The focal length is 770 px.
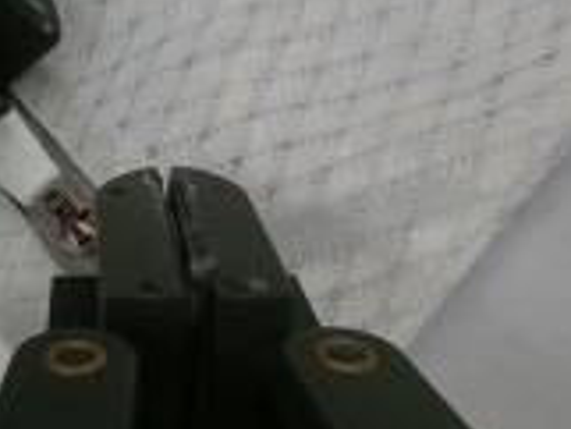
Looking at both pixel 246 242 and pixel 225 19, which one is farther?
pixel 225 19

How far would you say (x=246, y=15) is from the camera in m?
0.130

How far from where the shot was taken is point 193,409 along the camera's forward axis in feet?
0.245

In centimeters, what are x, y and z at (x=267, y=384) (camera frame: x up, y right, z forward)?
(-1.5, -0.2, 7.1)

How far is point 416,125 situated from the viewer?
0.123 meters

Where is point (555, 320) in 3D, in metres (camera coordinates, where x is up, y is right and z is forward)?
(-0.014, 0.035, 0.112)

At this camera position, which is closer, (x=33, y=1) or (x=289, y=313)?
(x=289, y=313)

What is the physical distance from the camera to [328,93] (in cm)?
12.5

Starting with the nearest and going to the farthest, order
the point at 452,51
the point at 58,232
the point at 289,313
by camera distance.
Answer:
1. the point at 289,313
2. the point at 58,232
3. the point at 452,51

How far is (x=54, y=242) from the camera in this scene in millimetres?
103

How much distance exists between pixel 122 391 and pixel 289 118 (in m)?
0.070

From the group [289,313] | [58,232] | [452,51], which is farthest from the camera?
[452,51]

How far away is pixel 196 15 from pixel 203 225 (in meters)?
0.056

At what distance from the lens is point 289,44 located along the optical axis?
0.421 ft

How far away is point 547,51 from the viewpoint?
0.126 m

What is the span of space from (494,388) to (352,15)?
0.201 ft

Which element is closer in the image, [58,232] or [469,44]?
[58,232]

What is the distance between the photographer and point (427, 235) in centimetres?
11.6

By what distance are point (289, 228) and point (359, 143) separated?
0.68 inches

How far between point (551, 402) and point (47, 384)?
2.80 inches

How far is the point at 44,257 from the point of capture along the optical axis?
0.339ft

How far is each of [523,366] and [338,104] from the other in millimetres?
46

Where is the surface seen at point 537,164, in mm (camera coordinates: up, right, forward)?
(7, 35, 120)
